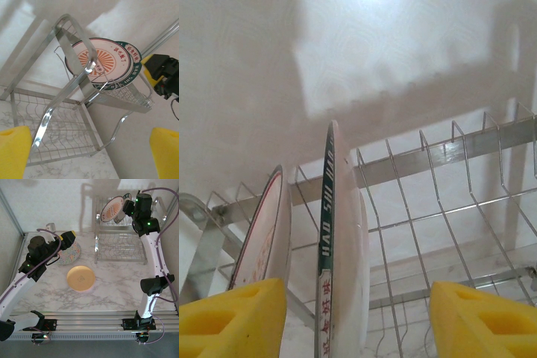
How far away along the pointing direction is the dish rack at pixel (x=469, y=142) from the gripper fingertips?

0.197 m.

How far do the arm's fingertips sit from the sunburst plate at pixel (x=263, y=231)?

0.171 m.

